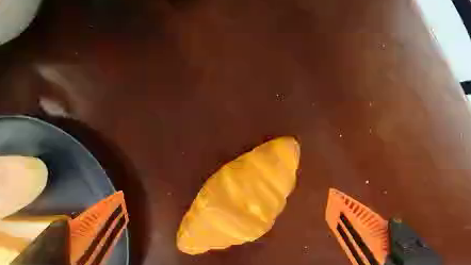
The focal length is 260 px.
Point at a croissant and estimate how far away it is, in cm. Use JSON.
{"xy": [239, 203], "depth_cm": 19.8}
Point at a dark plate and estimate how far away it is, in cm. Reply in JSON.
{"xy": [80, 182], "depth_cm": 26.2}
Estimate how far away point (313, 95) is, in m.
0.223
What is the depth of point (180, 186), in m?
0.252
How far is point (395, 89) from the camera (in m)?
0.212
